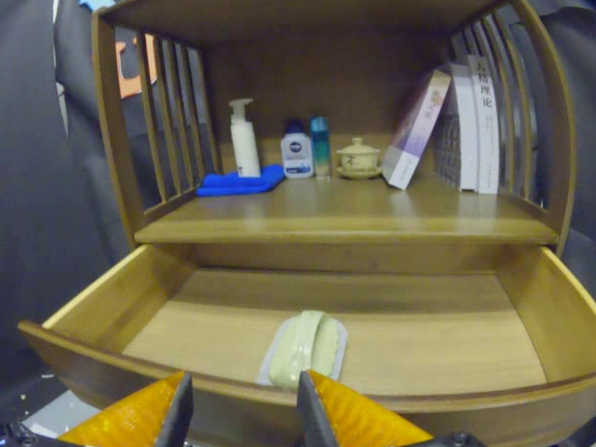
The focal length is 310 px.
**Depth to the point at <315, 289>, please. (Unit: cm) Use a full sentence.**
The point at <315, 289> is at a depth of 42.2 cm.

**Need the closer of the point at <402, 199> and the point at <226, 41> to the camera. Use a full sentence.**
Of the point at <402, 199> and the point at <226, 41>, the camera is closer to the point at <402, 199>.

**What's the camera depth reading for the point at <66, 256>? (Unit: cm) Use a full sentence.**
The camera is separated from the point at <66, 256> by 92.1 cm.

